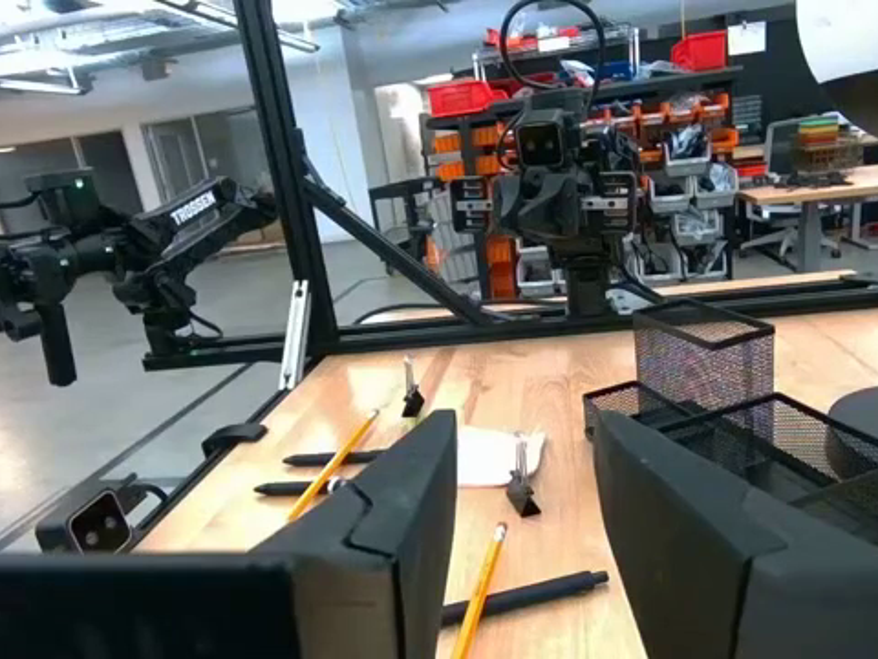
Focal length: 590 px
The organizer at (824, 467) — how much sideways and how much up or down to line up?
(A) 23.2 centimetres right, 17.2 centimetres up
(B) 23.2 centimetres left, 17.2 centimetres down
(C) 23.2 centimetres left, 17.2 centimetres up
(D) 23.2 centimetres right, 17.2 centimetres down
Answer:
D
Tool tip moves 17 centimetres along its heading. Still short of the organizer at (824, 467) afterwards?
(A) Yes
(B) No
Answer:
A
